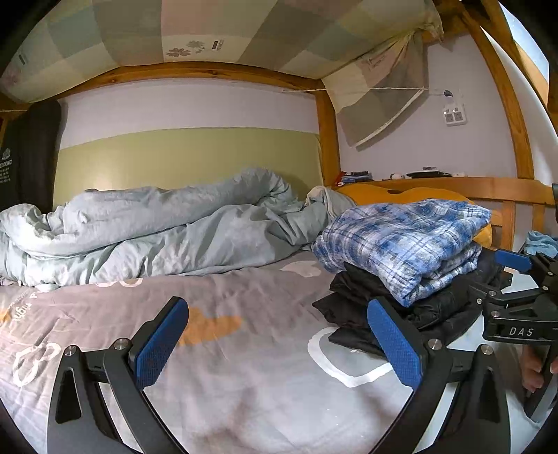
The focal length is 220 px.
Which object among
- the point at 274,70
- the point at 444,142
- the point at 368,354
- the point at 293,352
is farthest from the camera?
the point at 274,70

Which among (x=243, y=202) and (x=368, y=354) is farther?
(x=243, y=202)

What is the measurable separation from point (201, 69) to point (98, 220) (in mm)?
846

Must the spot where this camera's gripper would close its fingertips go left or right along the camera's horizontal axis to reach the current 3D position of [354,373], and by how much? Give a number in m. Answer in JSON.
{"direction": "right", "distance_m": 0.080}

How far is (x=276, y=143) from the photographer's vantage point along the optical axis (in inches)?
41.00

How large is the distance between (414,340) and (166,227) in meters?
0.61

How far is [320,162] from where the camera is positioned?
1.18m

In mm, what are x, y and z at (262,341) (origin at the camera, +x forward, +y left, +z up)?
(262, 22, -142)

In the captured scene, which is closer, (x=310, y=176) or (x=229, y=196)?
(x=229, y=196)

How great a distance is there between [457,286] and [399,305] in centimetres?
7.1

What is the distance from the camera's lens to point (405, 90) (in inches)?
23.58

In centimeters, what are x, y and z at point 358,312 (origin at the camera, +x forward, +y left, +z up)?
(22.2, -9.1, -8.7)

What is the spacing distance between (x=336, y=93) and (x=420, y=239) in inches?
43.31

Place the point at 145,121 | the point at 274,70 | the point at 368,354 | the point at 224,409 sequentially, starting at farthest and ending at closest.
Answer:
the point at 274,70, the point at 145,121, the point at 368,354, the point at 224,409

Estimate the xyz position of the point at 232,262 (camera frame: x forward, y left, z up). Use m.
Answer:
(0.568, 0.125, -0.071)

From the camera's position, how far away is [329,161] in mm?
1166

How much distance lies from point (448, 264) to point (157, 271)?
0.58 m

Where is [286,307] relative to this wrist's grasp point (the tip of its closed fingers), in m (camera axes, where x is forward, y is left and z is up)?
(0.224, -0.014, -0.088)

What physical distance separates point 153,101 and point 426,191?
3.803ft

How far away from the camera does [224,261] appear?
55.8cm

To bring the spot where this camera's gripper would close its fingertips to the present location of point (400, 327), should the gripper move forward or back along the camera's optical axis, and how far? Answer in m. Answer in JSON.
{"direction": "back", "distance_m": 0.056}

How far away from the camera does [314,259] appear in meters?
0.63

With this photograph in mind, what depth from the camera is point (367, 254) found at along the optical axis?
0.739ft

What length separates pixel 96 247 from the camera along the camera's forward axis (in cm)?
42.7

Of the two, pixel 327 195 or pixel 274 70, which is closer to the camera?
pixel 327 195

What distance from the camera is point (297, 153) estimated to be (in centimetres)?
110.4

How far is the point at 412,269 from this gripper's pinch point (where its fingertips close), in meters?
0.13
